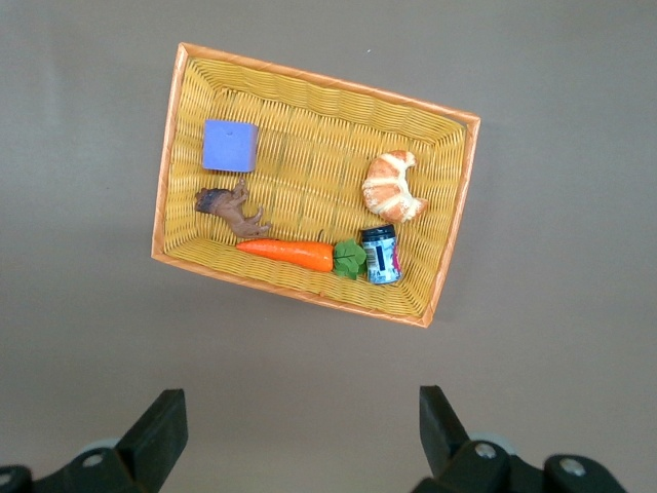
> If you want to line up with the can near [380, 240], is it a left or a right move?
Should be right.
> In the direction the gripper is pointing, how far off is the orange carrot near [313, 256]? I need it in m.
Around 0.395 m to go.
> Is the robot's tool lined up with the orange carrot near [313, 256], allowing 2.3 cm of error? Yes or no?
Yes
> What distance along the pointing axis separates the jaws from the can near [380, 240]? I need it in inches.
I'd say 15.0 in.
